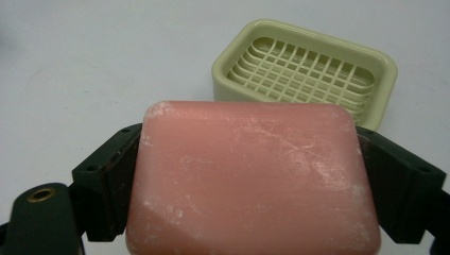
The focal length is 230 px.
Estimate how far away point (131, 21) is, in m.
0.270
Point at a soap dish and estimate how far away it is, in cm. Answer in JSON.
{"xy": [287, 64], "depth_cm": 19.2}
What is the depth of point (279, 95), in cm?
17.6
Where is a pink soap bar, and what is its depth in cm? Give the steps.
Location: (251, 187)
Endpoints: (135, 178), (366, 178)
Apparent size = 366 - 135 = 231 px
True size: about 7.0 cm
Distance = focal length * true size / apparent size = 230 * 7.0 / 231 = 7.0 cm
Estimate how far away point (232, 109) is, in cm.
7.9
